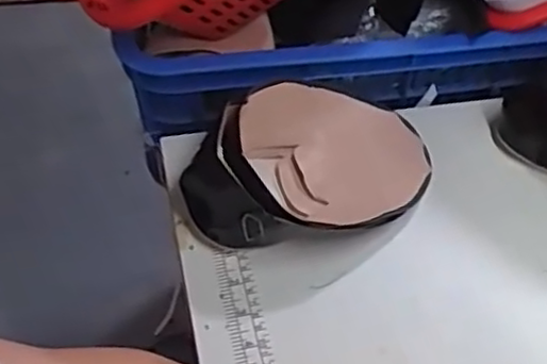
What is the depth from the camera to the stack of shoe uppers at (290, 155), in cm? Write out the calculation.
Opposite edges: (178, 185), (424, 142)
Real size across the view ≈ 19.7 cm
Apparent size = √((424 − 178)² + (185 − 142)²) = 250 px
Focal length ≈ 720 px
Depth = focal length × real size / apparent size = 720 × 19.7 / 250 = 56.7 cm
